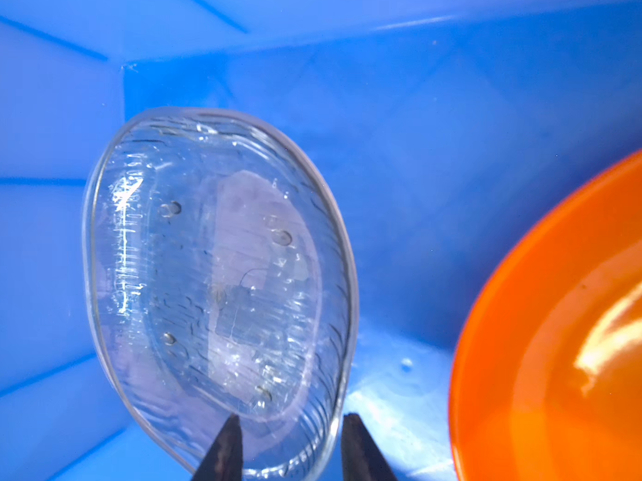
For the orange plate located at (591, 382) to get to the plastic bin located at (459, 102), it must be dragged across the image to the left.
The vertical direction in the image that takes the gripper toward the orange plate located at (591, 382) is up.
Toward the orange plate located at (591, 382), the plastic bin located at (459, 102) must move in the image in this vertical direction: down.
